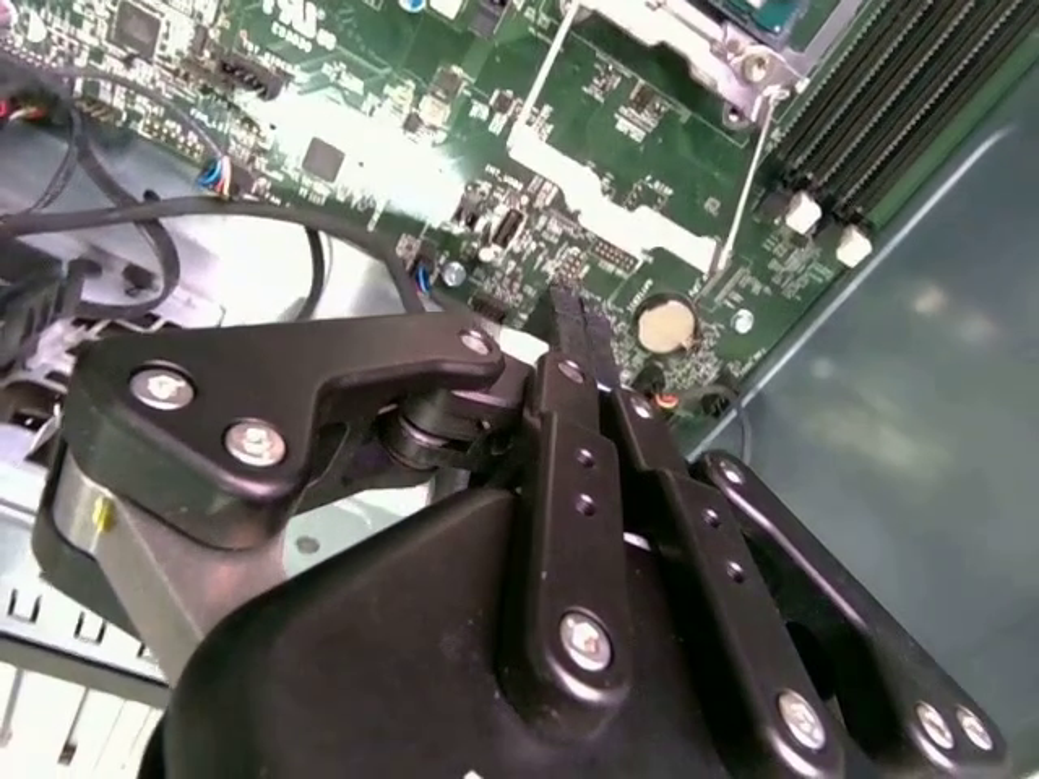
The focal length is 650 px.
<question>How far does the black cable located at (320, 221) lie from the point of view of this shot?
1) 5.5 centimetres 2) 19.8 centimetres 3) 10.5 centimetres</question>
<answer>2</answer>
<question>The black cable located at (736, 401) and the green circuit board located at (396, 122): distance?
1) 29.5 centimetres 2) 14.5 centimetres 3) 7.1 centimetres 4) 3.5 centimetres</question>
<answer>2</answer>
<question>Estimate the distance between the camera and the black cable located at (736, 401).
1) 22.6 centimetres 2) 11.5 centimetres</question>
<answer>1</answer>
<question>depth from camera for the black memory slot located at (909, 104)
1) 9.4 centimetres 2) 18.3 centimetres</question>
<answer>2</answer>
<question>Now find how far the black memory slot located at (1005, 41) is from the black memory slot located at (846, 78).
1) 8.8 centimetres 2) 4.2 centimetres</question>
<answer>2</answer>
